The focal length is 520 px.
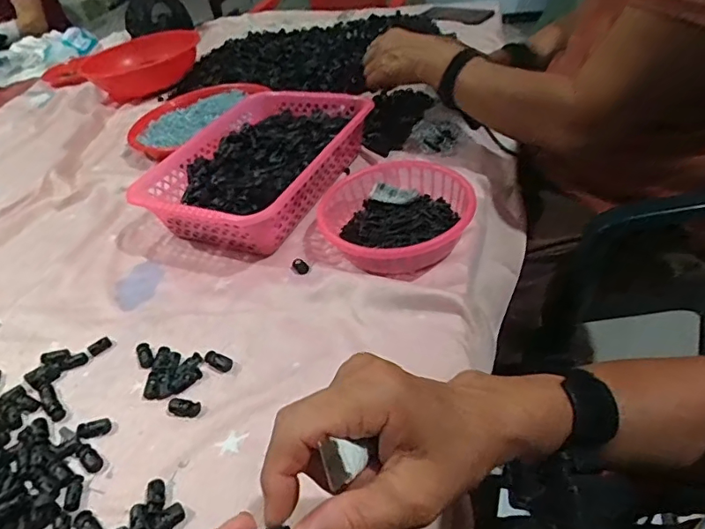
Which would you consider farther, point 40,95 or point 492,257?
point 40,95

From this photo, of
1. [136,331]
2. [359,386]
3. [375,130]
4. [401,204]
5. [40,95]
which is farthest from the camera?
[40,95]

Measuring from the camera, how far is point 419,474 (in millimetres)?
229

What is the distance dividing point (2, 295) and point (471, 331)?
0.55 m

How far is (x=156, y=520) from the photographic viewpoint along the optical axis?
384 mm

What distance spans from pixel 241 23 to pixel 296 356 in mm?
1047

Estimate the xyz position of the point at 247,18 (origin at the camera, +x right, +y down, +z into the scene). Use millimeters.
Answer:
(-255, -594, 1258)

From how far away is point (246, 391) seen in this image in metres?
0.47

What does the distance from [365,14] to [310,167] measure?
718 mm

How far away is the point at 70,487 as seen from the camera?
1.370 feet

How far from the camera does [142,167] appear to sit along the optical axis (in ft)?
2.68

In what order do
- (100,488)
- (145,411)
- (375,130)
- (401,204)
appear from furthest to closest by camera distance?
(375,130), (401,204), (145,411), (100,488)

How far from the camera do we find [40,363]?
0.53 m

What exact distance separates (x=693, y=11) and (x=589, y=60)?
0.10m

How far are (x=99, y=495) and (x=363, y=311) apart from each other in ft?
0.89

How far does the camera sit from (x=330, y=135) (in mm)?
706

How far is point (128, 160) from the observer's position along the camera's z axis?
32.86 inches

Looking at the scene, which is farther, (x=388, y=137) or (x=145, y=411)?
(x=388, y=137)

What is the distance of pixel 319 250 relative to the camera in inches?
23.65

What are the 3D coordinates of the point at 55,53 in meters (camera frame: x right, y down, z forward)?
(-0.704, -0.501, 1.234)

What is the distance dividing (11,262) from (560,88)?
0.71 meters

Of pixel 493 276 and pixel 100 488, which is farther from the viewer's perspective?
pixel 493 276

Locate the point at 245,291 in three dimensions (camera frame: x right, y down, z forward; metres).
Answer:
(-0.116, 0.029, 0.564)
